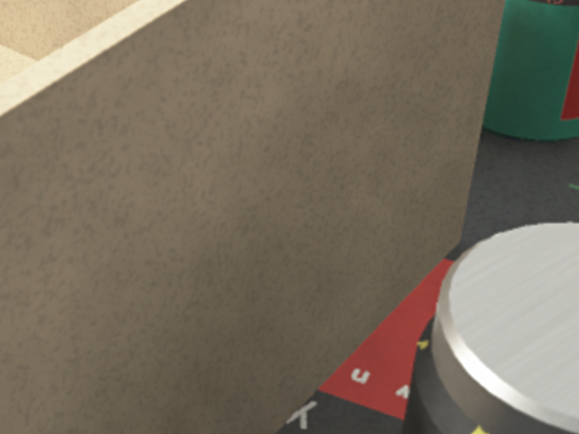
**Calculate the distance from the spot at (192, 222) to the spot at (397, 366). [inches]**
6 inches.

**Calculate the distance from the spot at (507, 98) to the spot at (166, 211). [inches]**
10 inches.

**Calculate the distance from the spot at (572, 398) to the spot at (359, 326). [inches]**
7 inches.

